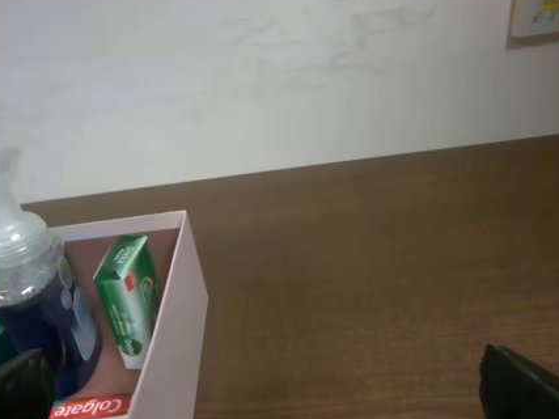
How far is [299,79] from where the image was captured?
574 mm

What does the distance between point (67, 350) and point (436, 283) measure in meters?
0.299

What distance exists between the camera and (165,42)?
54.3 centimetres

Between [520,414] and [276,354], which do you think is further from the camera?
[276,354]

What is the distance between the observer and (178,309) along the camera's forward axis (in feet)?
0.905

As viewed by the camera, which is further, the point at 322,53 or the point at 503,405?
the point at 322,53

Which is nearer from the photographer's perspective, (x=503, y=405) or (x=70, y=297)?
(x=503, y=405)

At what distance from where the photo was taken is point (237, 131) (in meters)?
0.603

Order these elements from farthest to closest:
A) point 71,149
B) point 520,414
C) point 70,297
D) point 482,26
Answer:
point 71,149
point 482,26
point 70,297
point 520,414

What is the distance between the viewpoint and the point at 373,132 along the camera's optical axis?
0.613 meters

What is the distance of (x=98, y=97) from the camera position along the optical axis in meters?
0.571

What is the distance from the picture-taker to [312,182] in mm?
576

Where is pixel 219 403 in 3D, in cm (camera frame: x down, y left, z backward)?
(13.3, 4.1, -28.6)

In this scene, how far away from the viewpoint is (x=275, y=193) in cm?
56.0

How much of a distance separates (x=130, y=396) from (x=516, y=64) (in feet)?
1.960

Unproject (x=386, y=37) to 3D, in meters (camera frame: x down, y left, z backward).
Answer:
(-0.219, -0.136, -0.552)

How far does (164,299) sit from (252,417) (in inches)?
3.99

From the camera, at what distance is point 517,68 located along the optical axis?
0.578 metres

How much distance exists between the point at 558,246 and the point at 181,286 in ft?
1.118

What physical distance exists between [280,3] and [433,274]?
1.215 feet

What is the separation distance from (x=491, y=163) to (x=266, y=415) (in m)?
0.451

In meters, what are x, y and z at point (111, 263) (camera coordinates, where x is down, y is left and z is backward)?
(0.038, 0.119, -0.293)

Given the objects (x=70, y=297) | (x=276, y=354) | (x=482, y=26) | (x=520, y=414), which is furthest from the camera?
(x=482, y=26)
